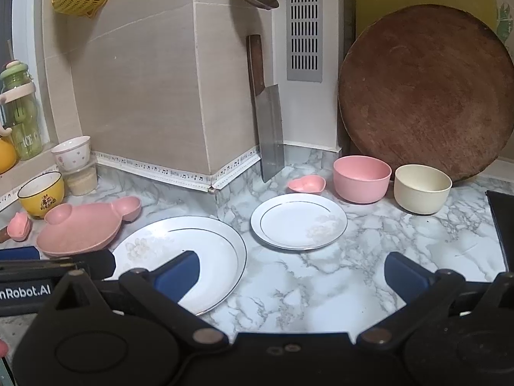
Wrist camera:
Claim one: the pink bowl at 356,182 is longer than the round wooden board at 428,90. Claim two: the pink bowl at 356,182 is shorter than the round wooden board at 428,90. Which one can be rejected, claim one or claim two?
Answer: claim one
Comparing the pink bowl at 356,182 with the round wooden board at 428,90, is it an error to call the pink bowl at 356,182 the smaller one?
Answer: no
Suppose the picture is rotated 270 degrees clockwise. Is the round wooden board at 428,90 then in the top or bottom half?
Answer: top
